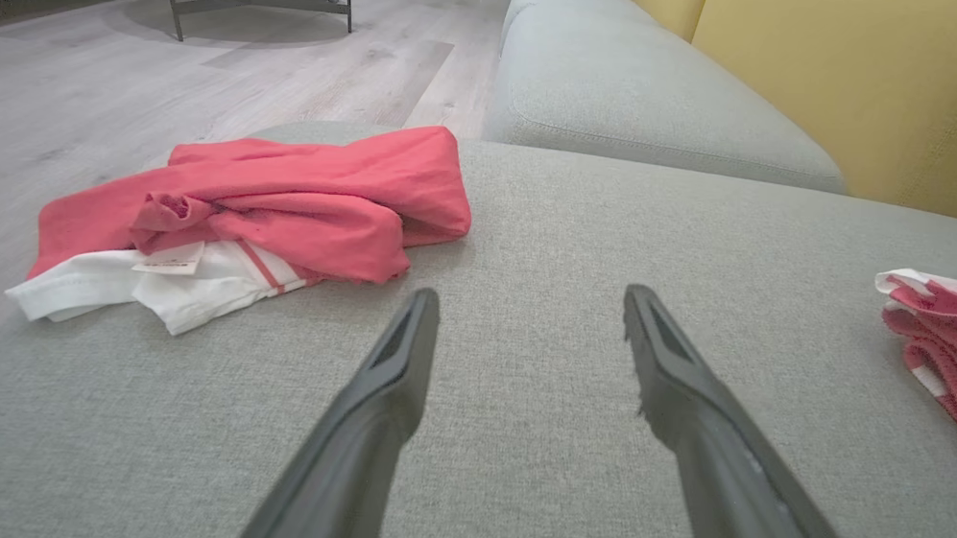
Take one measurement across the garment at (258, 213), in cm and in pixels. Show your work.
Real size ≈ 23.9 cm
Edges: (39, 228), (466, 200)
Apparent size = √((466 - 39)² + (228 - 200)²) = 428 px
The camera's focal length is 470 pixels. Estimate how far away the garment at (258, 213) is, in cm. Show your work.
Distance = focal length · real size / apparent size = 470 · 23.9 / 428 = 26.2 cm
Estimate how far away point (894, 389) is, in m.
0.26
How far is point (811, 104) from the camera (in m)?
0.84
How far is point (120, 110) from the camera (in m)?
1.15
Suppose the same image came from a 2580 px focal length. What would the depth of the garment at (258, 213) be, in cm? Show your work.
Distance = focal length · real size / apparent size = 2580 · 23.9 / 428 = 144.1 cm
